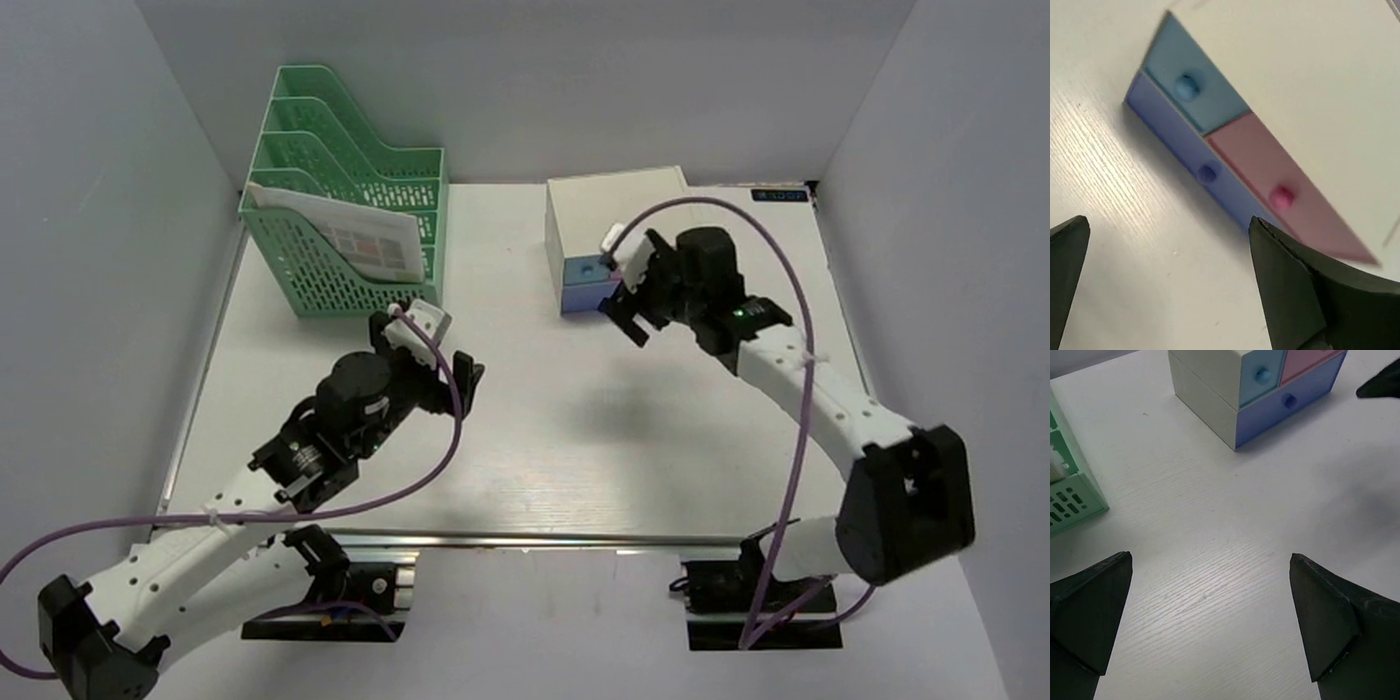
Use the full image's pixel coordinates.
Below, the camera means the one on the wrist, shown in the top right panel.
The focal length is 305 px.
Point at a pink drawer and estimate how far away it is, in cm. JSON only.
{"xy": [1274, 168], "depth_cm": 21.4}
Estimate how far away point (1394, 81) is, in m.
0.236
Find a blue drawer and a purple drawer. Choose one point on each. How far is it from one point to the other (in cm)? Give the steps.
Blue drawer: pixel (1187, 86), depth ≈ 20.1 cm
Purple drawer: pixel (1205, 175), depth ≈ 29.8 cm
Gap in the image plane ≈ 5.7 cm
Depth gap = 29.8 - 20.1 = 9.7 cm
Straight-line distance = √(gap in the image plane² + depth gap²) = √(5.7² + 9.7²) = 11.3 cm
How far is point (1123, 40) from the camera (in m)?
0.325
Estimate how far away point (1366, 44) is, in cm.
22.8
